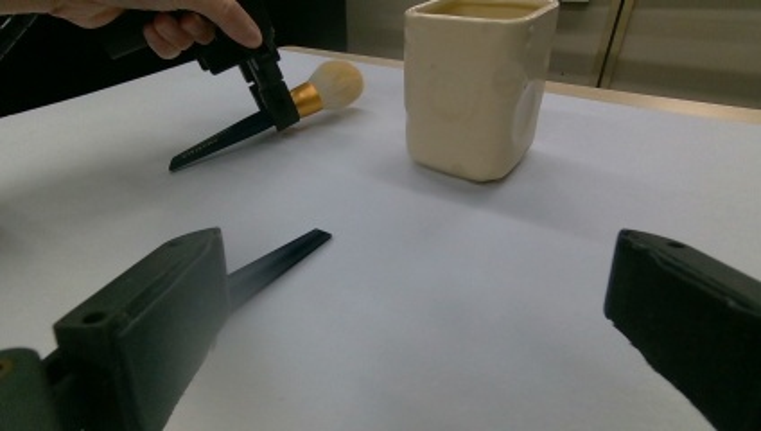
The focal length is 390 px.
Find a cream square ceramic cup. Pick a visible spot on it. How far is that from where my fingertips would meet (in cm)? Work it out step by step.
Where the fingertips would meet: at (410, 237), depth ≈ 11.2 cm
Cream square ceramic cup: at (476, 40), depth ≈ 22.0 cm
Forward = object depth − fingertip depth = 22.0 − 11.2 = 10.8 cm
Right of the fingertips ≈ 4.6 cm
Down from the fingertips ≈ -10.5 cm
Distance = √(forward² + right² + down²) = √(10.8² + 4.6² + (-10.5)²) = 15.7 cm
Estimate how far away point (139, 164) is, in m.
0.335
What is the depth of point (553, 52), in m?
1.362
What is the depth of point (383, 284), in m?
0.208
